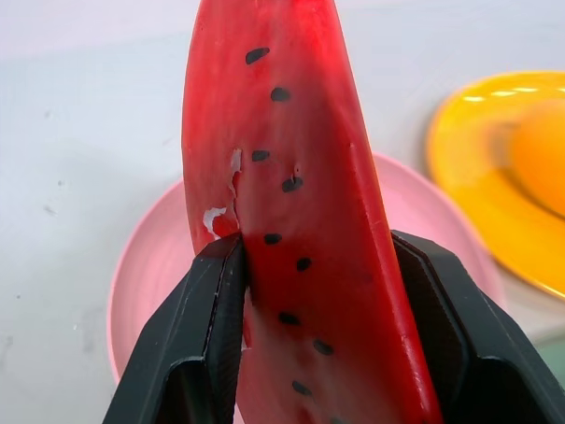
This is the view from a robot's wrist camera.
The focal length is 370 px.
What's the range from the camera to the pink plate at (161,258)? around 216 millimetres
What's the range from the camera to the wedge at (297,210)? around 78 millimetres
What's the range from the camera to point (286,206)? around 81 millimetres
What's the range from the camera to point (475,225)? around 223 millimetres
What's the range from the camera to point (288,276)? around 83 millimetres
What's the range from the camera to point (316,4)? around 76 millimetres
